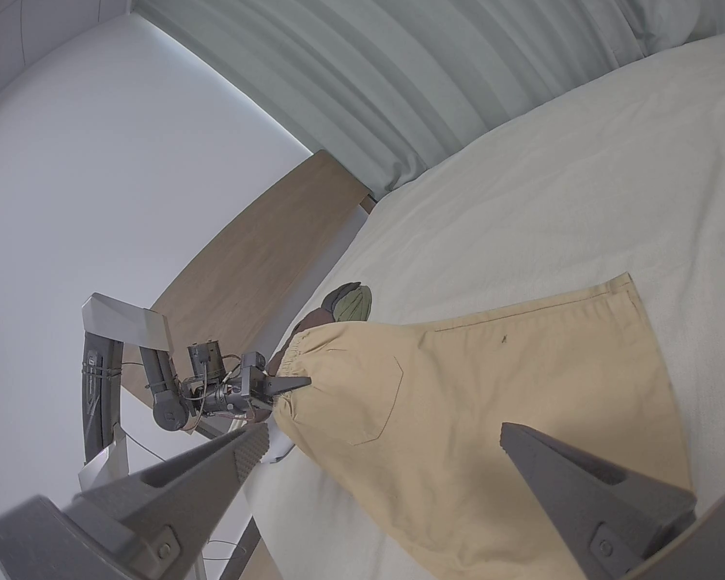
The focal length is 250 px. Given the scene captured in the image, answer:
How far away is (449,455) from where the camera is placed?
0.613 feet

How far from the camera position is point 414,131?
108.2cm

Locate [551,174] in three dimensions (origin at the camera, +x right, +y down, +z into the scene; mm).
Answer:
(354, -226, 377)

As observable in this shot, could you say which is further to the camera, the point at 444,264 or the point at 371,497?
the point at 444,264

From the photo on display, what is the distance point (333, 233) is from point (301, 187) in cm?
29.0

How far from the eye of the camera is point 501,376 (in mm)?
212

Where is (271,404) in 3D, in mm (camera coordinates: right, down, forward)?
(-137, 167, 343)

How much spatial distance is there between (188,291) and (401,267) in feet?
2.67

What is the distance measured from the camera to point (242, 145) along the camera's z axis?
3.842 feet

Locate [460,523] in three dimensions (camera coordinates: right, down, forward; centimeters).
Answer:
(6.9, 17.1, 13.1)

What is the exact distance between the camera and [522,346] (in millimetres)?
220

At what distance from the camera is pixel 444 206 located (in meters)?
0.67

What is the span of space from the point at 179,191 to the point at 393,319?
1.13 m

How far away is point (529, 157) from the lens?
0.49 meters

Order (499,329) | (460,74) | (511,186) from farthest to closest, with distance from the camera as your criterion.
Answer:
(460,74) > (511,186) > (499,329)

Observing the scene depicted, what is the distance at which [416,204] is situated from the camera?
0.88m

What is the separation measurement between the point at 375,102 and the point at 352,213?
0.58 meters

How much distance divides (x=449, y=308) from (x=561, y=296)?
6.65 inches

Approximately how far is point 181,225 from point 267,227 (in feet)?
1.25

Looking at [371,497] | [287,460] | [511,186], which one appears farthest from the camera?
[511,186]

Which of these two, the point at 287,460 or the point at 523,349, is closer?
the point at 523,349

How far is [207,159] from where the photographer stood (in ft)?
3.47

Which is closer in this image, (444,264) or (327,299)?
(444,264)
